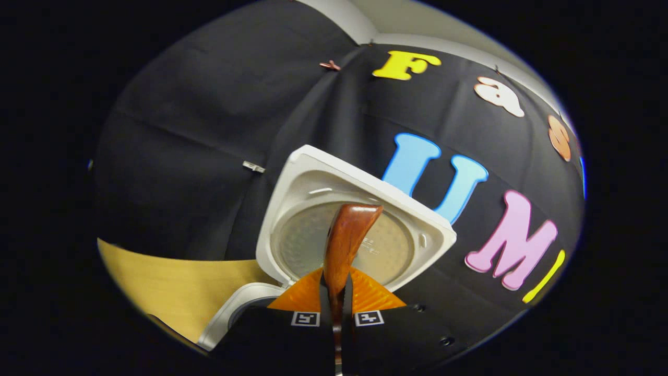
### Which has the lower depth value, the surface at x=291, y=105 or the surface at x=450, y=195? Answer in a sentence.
Between the surface at x=291, y=105 and the surface at x=450, y=195, the one closer to the camera is the surface at x=450, y=195.

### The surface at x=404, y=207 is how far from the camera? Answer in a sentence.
The surface at x=404, y=207 lies at roughly 15.8 cm from the camera.

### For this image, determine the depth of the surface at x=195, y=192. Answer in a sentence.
The estimated depth of the surface at x=195, y=192 from the camera is 64.8 cm.

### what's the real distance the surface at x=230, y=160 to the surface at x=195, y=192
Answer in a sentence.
A string stretched from the surface at x=230, y=160 to the surface at x=195, y=192 would measure 29.5 cm.

